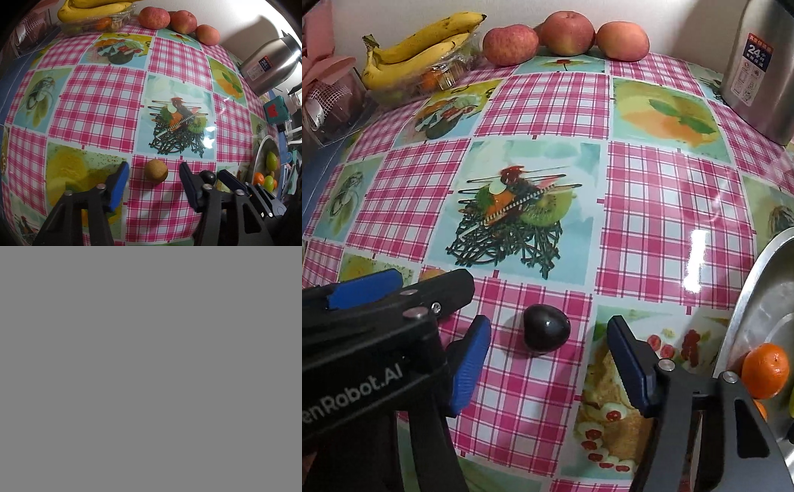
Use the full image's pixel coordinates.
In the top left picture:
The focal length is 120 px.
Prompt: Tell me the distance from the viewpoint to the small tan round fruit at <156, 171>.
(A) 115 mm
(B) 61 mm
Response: A

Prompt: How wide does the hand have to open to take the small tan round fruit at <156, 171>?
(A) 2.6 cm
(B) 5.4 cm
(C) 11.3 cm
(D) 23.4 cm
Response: A

